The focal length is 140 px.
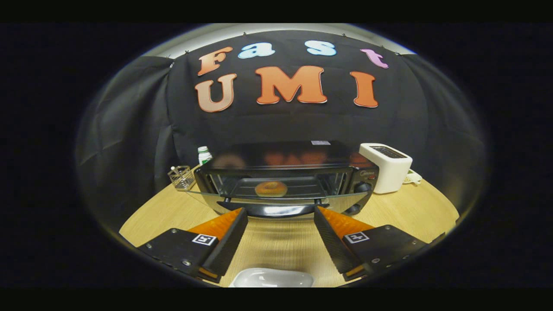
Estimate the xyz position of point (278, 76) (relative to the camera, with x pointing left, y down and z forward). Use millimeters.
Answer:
(11, -498, 601)

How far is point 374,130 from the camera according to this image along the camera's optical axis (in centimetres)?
68.5

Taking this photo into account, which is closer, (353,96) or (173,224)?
(173,224)

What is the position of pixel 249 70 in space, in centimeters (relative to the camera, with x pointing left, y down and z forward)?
(16.7, -55.8, 59.8)

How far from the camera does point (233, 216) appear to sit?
12.8cm

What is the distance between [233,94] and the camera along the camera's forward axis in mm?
675

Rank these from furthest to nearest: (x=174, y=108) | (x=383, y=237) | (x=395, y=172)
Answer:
(x=174, y=108) → (x=395, y=172) → (x=383, y=237)

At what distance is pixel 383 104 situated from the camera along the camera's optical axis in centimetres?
60.0

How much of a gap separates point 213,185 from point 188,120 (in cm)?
79.6

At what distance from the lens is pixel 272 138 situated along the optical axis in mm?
782

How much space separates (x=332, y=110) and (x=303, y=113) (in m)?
0.16

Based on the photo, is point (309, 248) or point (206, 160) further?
point (206, 160)

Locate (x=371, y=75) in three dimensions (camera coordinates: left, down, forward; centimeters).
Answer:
(-52.0, -55.9, 52.5)

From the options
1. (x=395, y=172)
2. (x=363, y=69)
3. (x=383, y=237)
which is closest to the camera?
(x=383, y=237)

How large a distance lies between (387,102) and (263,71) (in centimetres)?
73.8

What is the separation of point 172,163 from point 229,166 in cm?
100.7

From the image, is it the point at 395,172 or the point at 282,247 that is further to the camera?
the point at 395,172

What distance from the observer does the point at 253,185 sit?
0.40 metres

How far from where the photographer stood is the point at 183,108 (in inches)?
29.00

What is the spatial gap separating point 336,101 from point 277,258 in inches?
30.64

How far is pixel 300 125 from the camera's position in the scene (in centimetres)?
72.7

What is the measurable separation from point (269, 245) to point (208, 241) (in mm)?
228

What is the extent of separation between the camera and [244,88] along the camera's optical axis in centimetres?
65.2
